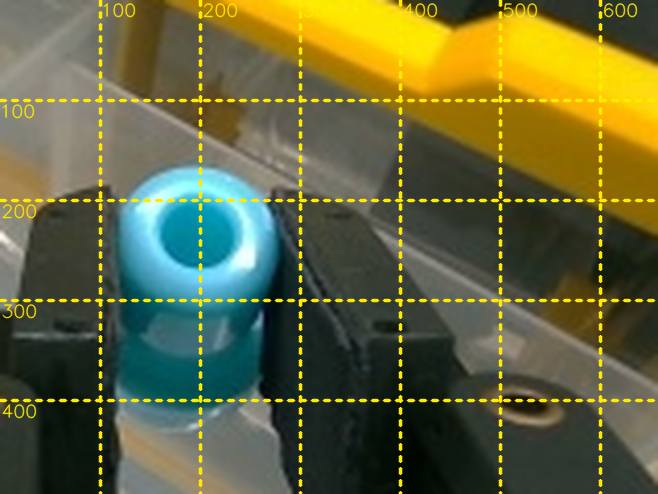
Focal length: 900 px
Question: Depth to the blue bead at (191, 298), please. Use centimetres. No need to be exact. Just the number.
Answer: 9

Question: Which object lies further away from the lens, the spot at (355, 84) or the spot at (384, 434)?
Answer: spot at (355, 84)

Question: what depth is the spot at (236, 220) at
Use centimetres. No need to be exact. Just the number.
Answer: 10

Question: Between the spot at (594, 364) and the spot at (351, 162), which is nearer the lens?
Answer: spot at (594, 364)

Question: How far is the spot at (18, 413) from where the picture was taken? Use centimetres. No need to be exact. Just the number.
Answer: 7

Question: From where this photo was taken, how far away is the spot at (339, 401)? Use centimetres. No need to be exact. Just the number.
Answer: 8

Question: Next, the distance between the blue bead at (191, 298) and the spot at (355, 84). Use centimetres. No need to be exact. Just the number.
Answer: 7

